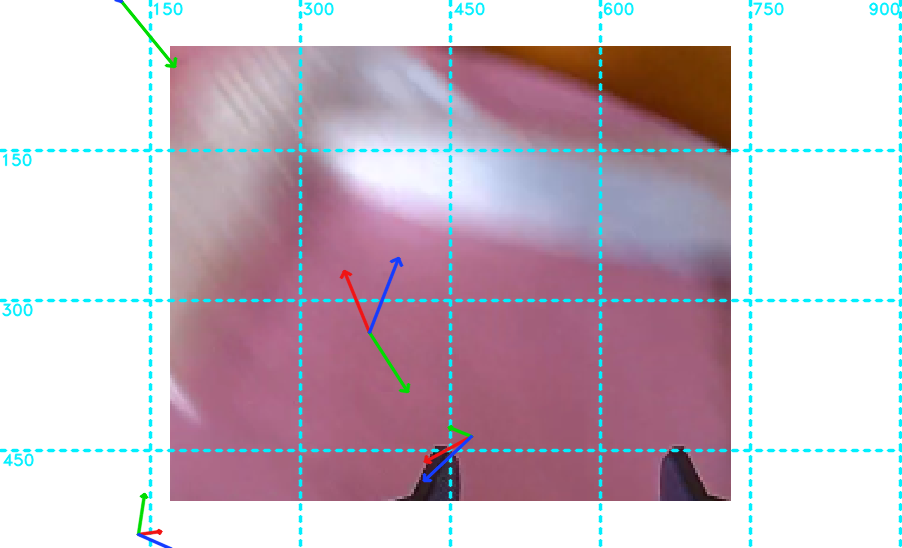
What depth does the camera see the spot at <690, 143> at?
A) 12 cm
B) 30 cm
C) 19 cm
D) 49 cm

B

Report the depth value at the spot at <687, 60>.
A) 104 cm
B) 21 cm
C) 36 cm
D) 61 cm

C

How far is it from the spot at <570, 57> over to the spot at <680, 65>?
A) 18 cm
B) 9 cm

B

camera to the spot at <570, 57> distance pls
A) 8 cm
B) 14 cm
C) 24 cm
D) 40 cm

D

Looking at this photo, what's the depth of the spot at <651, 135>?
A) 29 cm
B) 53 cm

A

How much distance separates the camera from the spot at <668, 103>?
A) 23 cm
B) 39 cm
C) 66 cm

B

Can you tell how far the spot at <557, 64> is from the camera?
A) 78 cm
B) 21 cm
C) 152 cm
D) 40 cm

D

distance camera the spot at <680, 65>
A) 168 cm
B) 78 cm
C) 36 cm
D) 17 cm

C

